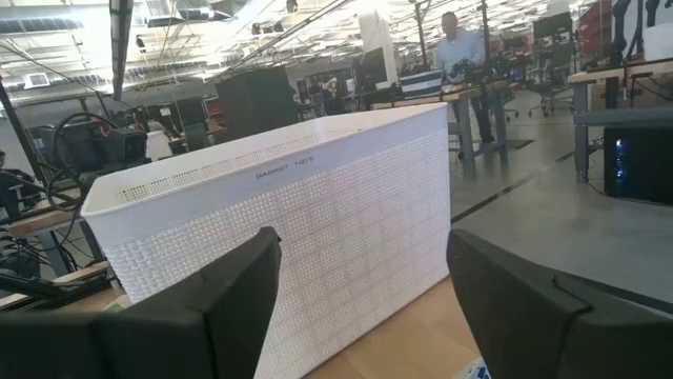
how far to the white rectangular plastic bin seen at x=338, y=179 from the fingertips 204 millimetres
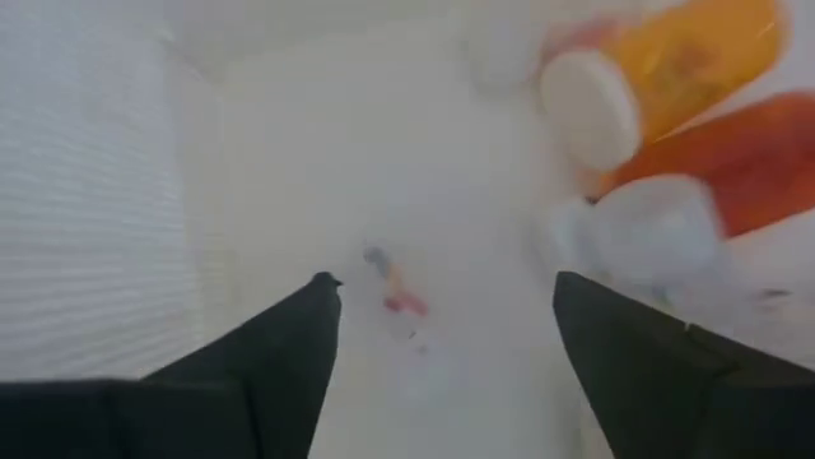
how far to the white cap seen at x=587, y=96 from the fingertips 100 millimetres
